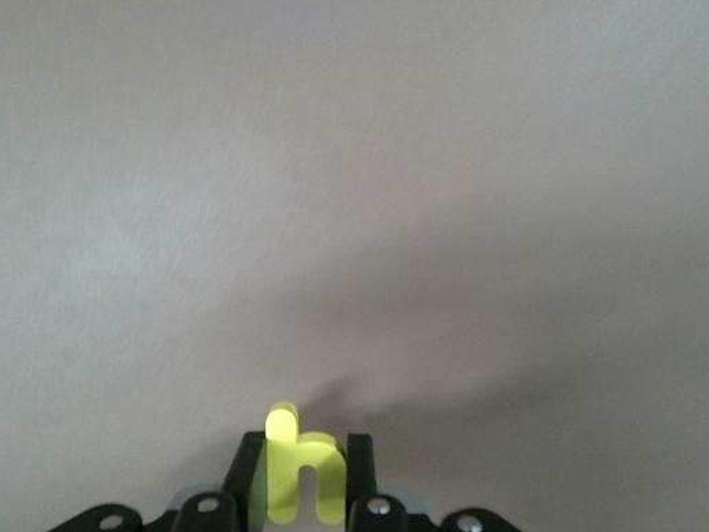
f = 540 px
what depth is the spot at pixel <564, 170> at 197 mm
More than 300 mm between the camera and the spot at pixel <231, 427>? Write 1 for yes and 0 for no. 0
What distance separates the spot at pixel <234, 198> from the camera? 192 mm
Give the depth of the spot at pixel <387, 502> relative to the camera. 117 mm
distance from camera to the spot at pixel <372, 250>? 194 mm
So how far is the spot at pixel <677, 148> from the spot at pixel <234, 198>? 164 mm
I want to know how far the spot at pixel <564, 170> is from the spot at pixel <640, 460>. 112 mm
